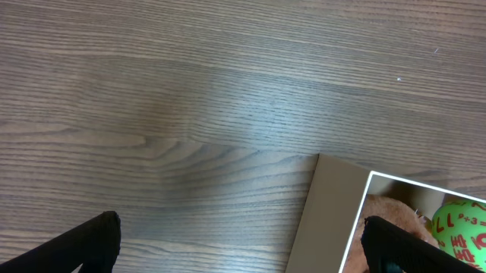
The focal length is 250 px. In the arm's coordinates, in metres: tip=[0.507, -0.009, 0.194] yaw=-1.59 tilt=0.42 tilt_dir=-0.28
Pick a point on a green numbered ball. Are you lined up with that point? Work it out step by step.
Green numbered ball: at (459, 218)
Where the gripper would land: (223, 156)
Gap right in the picture ~ 0.218 m
Gap up in the picture ~ -0.048 m
Picture right, in the arm's axes = (cos(yaw), sin(yaw)) = (cos(-1.59), sin(-1.59)) = (-0.019, -1.000)
Picture up, in the arm's axes = (-sin(yaw), cos(yaw)) = (1.000, -0.019)
Move = gap right * picture right + gap up * picture up = 0.218 * (-0.019, -1.000) + (-0.048) * (1.000, -0.019) = (-0.052, -0.217) m
Goal = tip + move = (0.507, -0.009) + (-0.052, -0.217) = (0.455, -0.226) m
Distance to move = sqrt((-0.052)**2 + (-0.217)**2) = 0.223 m
Lined up (within 0.02 m)? 0.223 >= 0.02, so no
